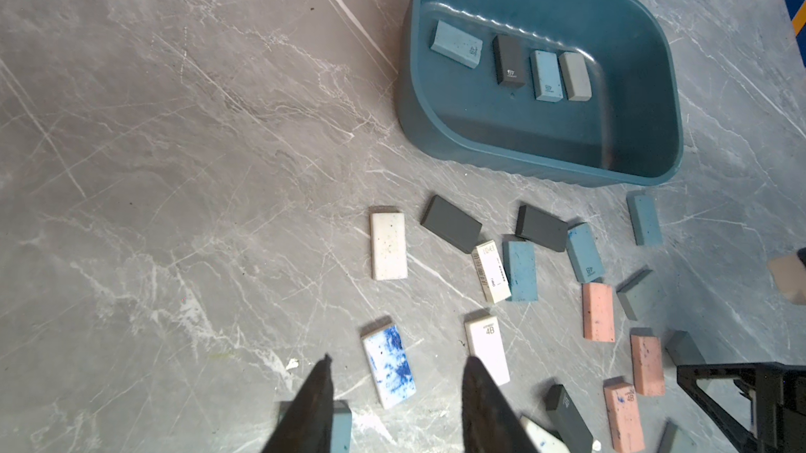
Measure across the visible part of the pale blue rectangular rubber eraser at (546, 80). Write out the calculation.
Physical size: about 4.8 cm
Endpoints: (544, 51), (549, 101)
Size in the image = sqrt((549 - 544)^2 + (101 - 51)^2) = 50 px
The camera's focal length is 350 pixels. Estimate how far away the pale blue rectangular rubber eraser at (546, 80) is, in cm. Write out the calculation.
Distance = focal length * physical size / size in the image = 350 * 4.8 / 50 = 33.6 cm
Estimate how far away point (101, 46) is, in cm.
23.1
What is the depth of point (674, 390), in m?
0.319
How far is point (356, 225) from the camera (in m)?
0.259
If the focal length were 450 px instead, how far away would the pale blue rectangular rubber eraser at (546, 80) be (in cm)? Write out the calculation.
Distance = focal length * physical size / size in the image = 450 * 4.8 / 50 = 43.2 cm
